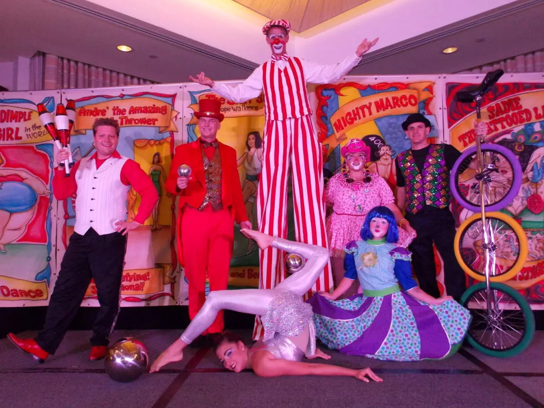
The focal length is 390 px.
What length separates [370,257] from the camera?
122 inches

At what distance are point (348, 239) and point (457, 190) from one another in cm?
98

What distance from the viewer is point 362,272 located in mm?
3141

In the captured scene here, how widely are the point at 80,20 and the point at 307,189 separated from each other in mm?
3713

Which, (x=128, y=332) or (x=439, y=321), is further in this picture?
(x=128, y=332)

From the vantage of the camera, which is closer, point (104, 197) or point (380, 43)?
point (104, 197)

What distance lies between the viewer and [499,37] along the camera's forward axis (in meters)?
5.31

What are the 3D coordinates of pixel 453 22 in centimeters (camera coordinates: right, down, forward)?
(226, -226, 490)

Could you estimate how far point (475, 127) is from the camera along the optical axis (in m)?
3.27

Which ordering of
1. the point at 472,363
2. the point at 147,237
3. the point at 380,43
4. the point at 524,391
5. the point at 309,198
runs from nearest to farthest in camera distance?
the point at 524,391 < the point at 472,363 < the point at 309,198 < the point at 147,237 < the point at 380,43

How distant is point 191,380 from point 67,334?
2.02 m

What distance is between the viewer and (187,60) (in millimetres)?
5979

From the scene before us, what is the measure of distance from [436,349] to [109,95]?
13.0ft

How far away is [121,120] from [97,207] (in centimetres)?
145

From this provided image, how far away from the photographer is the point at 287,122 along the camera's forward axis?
348 centimetres

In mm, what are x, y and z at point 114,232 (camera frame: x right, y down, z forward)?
(-1271, 228, 3140)

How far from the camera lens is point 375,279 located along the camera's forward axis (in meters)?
3.08

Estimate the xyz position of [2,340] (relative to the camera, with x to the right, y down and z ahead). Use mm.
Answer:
(-2581, 1310, 3726)

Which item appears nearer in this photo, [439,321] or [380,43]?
[439,321]

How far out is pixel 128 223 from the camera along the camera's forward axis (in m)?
3.04

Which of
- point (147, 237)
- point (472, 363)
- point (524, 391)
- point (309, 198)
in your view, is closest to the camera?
point (524, 391)

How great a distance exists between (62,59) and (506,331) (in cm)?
667

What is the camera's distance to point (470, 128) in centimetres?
401
